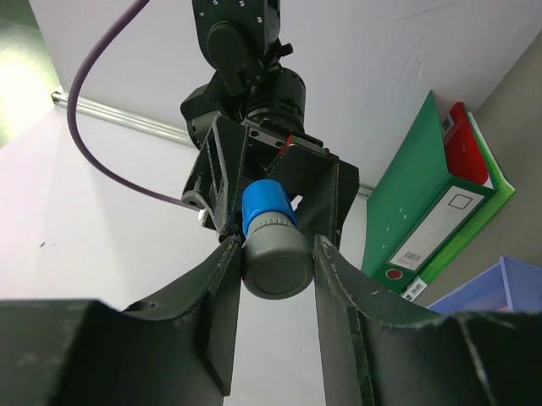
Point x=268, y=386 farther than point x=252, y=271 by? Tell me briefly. Roughly 418 mm.
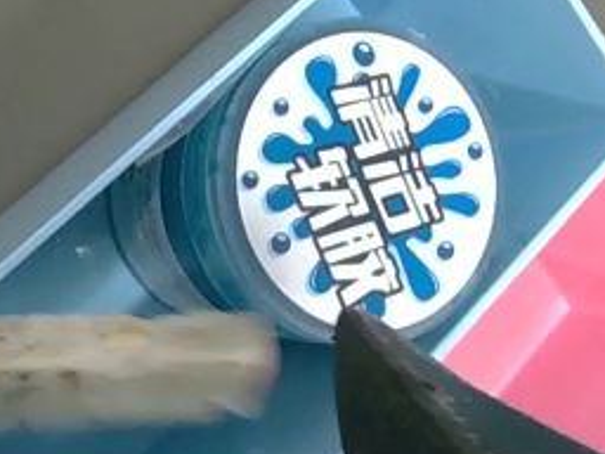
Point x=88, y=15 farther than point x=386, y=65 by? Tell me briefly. Roughly 43 mm.
